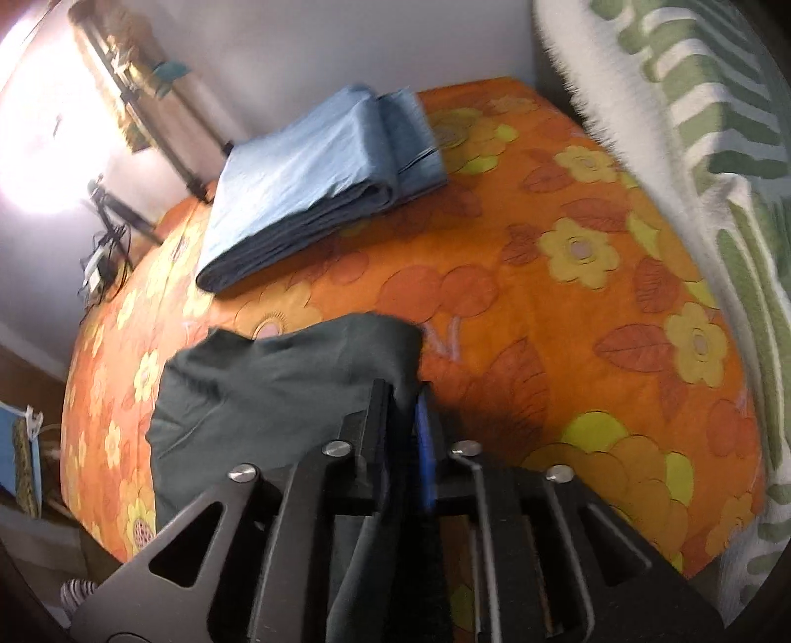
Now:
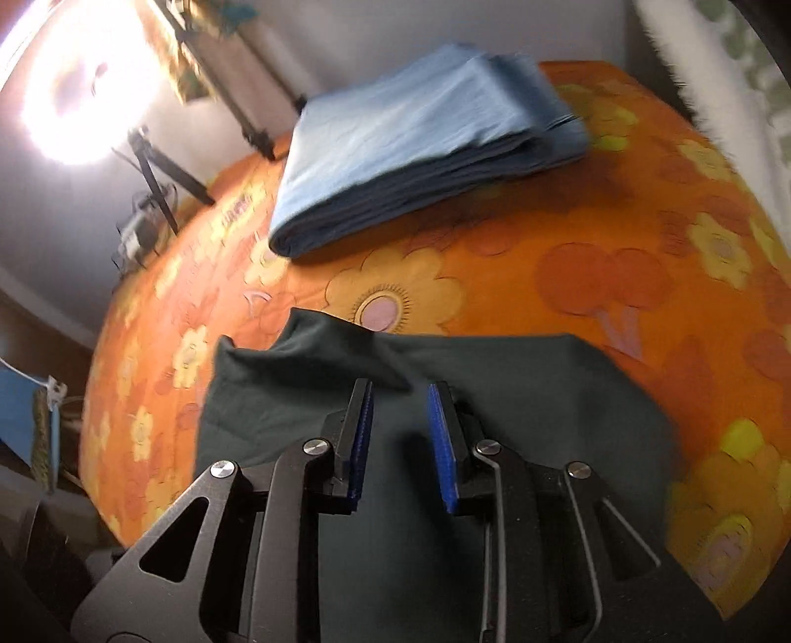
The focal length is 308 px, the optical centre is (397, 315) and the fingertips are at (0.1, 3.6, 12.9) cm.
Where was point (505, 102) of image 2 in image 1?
[361, 152]
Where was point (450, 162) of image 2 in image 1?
[315, 212]
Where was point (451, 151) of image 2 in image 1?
[312, 204]
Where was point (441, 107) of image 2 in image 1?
[321, 158]
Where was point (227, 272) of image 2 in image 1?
[170, 305]
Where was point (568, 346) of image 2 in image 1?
[377, 348]
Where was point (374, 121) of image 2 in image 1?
[276, 172]
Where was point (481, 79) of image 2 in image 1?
[354, 127]
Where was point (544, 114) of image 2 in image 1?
[408, 152]
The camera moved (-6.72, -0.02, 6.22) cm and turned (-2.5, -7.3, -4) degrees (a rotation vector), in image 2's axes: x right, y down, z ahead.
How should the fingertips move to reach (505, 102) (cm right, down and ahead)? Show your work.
In image 1: (361, 152)
Lens distortion: too large to triangulate
Estimated depth ≈ 16.9 cm
Right of the camera ≈ 7.6 cm
Down from the camera ≈ -15.1 cm
From the fingertips = (right, down, depth) - fingertips = (7.6, -15.1, 16.9) - (0.1, 3.6, 12.9) = (7.5, -18.7, 4.0) cm
Between the fingers? no
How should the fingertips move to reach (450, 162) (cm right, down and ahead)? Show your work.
In image 1: (315, 212)
Lens distortion: too large to triangulate
Estimated depth ≈ 17.9 cm
Right of the camera ≈ 3.4 cm
Down from the camera ≈ -9.8 cm
From the fingertips = (right, down, depth) - fingertips = (3.4, -9.8, 17.9) - (0.1, 3.6, 12.9) = (3.3, -13.4, 5.0) cm
Between the fingers? no
